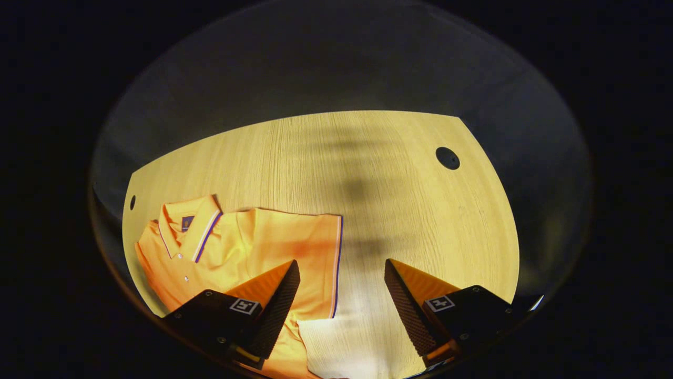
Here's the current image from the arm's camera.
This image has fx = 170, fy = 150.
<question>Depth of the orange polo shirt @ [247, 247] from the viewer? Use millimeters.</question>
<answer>I'd estimate 201 millimeters.</answer>
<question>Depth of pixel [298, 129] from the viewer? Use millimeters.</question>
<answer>I'd estimate 287 millimeters.</answer>
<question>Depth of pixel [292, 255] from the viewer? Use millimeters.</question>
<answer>I'd estimate 197 millimeters.</answer>
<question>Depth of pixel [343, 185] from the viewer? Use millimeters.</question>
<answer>I'd estimate 238 millimeters.</answer>
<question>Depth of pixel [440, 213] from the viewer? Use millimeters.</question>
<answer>I'd estimate 214 millimeters.</answer>
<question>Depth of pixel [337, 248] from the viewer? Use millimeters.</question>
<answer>I'd estimate 202 millimeters.</answer>
